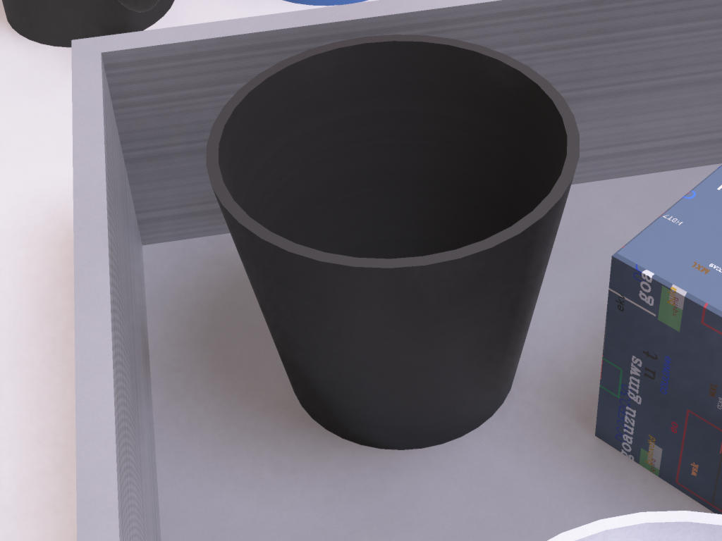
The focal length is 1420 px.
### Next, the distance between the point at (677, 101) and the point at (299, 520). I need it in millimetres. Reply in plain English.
My estimate is 177 millimetres.

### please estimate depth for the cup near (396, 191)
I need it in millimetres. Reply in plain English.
Somewhere near 401 millimetres.

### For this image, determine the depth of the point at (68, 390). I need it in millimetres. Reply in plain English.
It's 402 millimetres away.

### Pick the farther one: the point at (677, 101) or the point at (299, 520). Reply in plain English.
The point at (677, 101) is deeper.

